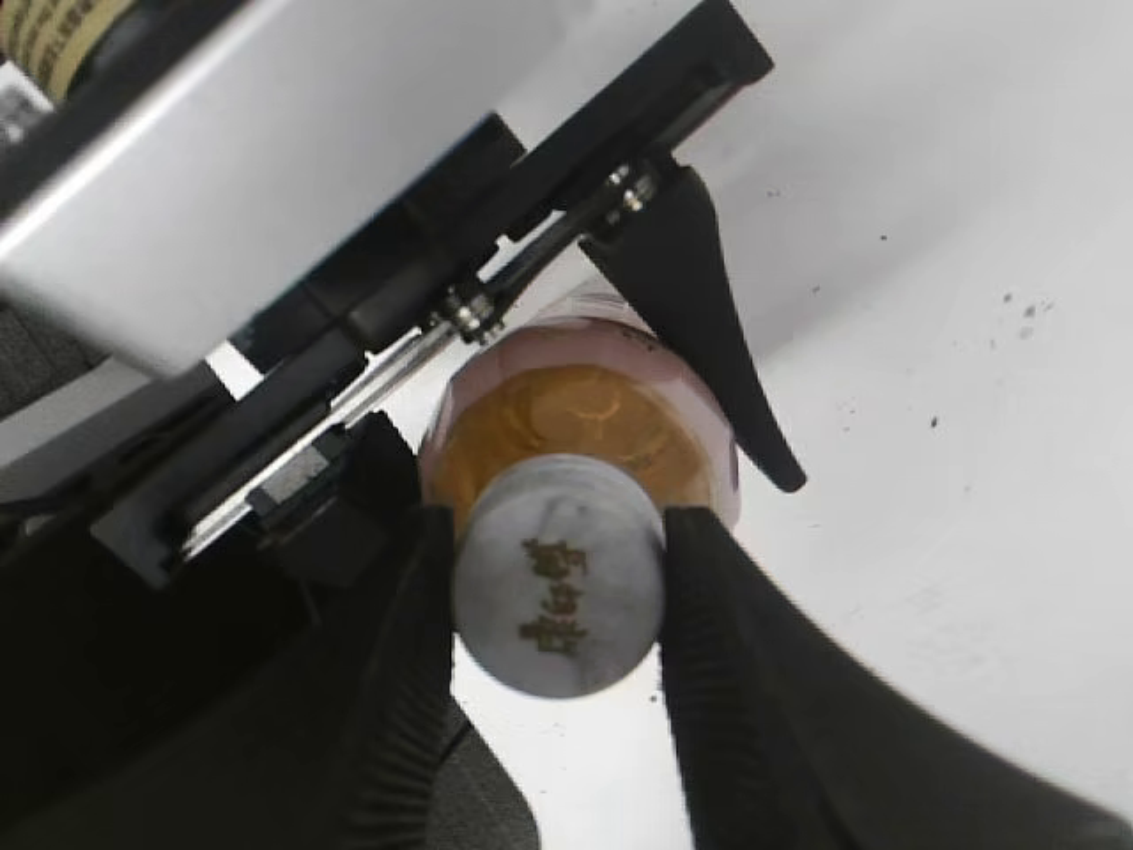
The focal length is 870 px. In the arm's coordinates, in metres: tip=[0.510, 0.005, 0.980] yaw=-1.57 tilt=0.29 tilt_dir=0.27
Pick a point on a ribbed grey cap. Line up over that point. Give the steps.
Ribbed grey cap: at (558, 601)
Where the gripper would land: (562, 573)
Offset right in the image ≈ -0.001 m
Offset up in the image ≈ -0.001 m
Image right, in the arm's axes = (cos(yaw), sin(yaw)) = (cos(-1.57), sin(-1.57)) = (0.001, -1.000)
Image up, in the arm's axes = (-sin(yaw), cos(yaw)) = (1.000, 0.001)
Move = offset right × image right + offset up × image up = -0.001 × (0.001, -1.000) + (-0.001) × (1.000, 0.001) = (-0.001, 0.001) m
Goal = tip + move = (0.510, 0.005) + (-0.001, 0.001) = (0.509, 0.006) m
Length of the move = √((-0.001)² + 0.001²) = 0.001 m
Lined up before moving (within 0.02 m)? 0.001 < 0.02, so yes
